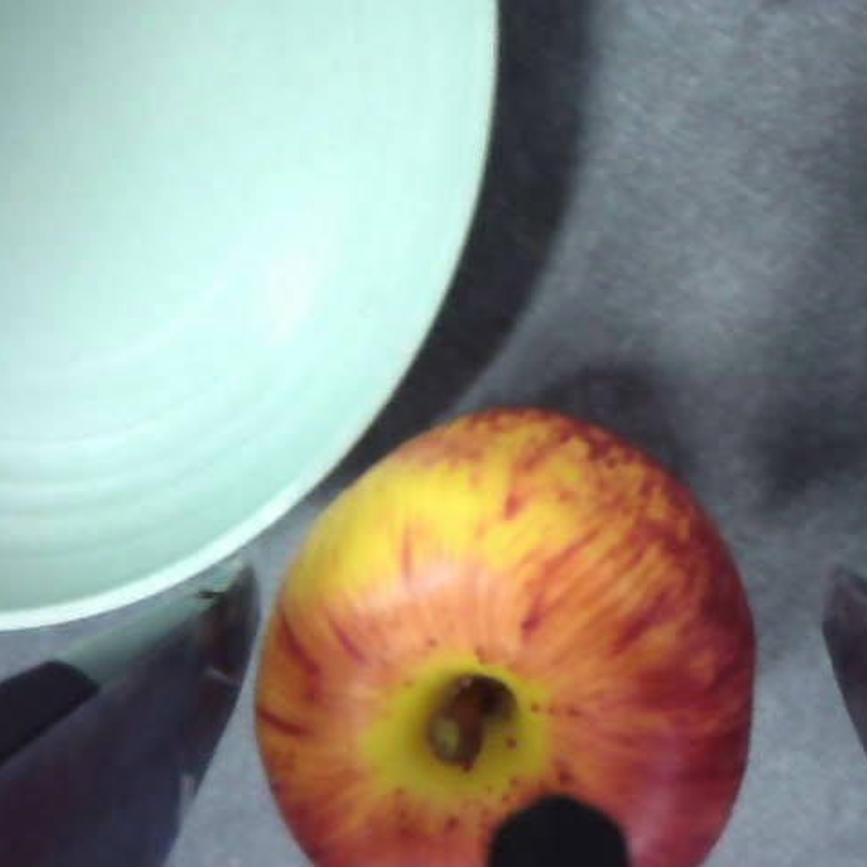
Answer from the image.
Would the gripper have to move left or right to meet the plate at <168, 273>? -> Left.
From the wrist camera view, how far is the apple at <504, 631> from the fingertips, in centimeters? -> 3.9 cm.
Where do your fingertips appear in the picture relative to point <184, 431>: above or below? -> Below.
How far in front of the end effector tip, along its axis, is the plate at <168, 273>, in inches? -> 1.9 in.
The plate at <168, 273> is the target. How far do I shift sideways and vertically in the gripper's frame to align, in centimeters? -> Left by 7.5 cm / up by 4.3 cm.
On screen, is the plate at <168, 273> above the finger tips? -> Yes.
